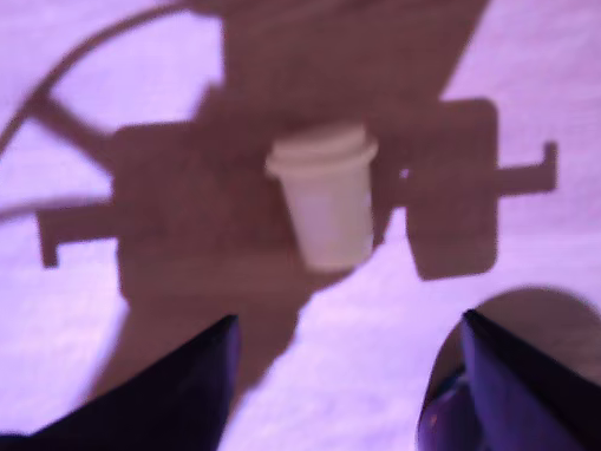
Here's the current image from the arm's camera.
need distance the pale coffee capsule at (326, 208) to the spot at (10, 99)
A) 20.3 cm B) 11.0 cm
B
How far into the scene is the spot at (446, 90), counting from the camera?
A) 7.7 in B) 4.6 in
A
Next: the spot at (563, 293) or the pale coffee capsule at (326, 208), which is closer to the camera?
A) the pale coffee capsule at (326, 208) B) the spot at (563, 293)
A
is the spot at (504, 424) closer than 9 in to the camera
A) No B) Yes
B
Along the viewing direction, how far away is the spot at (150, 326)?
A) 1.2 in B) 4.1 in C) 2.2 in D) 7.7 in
D
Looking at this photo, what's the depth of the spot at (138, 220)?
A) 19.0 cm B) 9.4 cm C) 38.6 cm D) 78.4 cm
A
